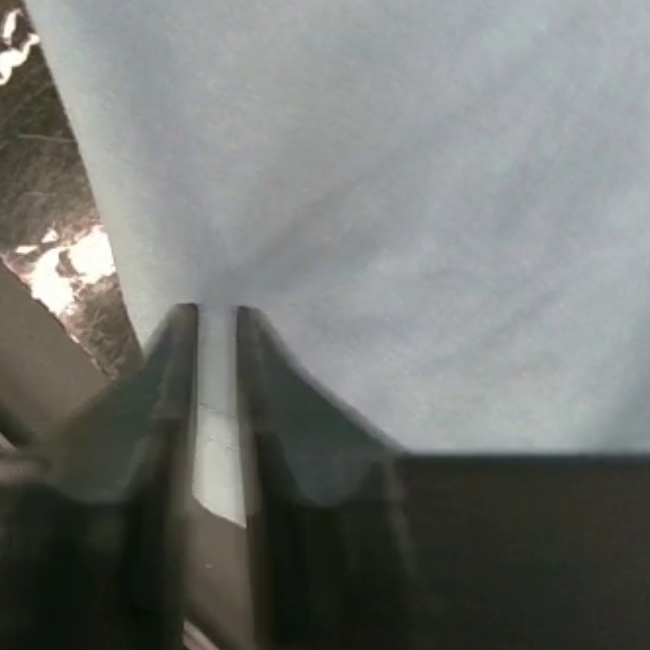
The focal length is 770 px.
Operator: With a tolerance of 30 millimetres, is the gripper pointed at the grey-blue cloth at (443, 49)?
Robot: No.
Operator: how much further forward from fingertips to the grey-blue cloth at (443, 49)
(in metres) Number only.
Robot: 0.046
